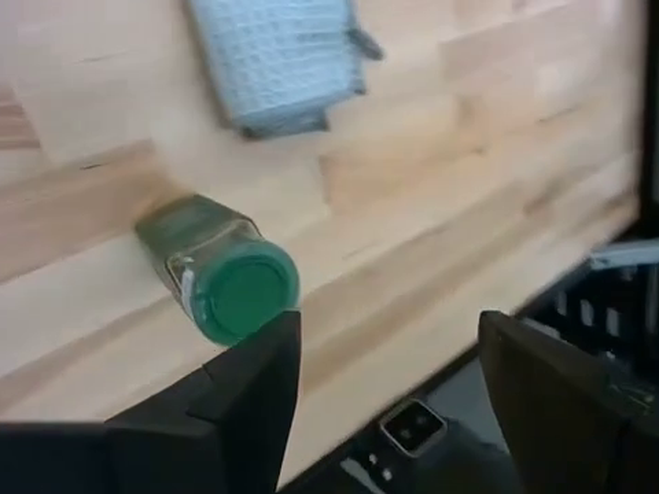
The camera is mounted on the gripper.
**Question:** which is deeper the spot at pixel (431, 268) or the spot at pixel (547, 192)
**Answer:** the spot at pixel (547, 192)

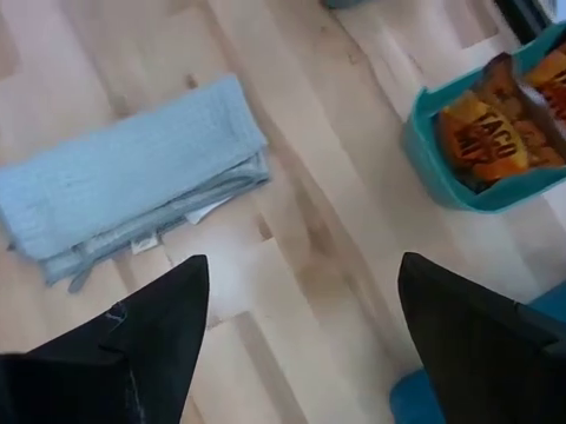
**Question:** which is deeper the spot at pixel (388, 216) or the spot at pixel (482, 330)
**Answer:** the spot at pixel (388, 216)

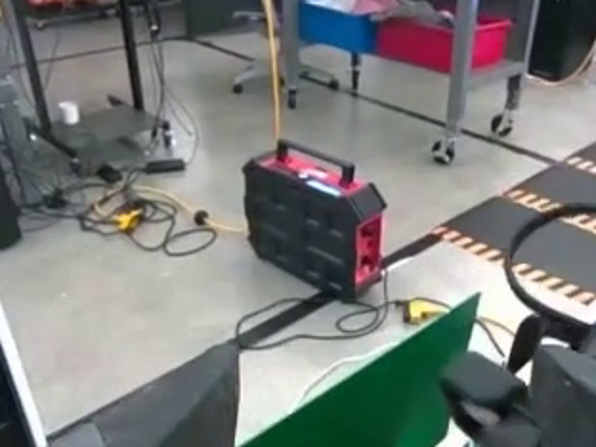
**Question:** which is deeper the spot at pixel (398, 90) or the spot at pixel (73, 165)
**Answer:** the spot at pixel (398, 90)

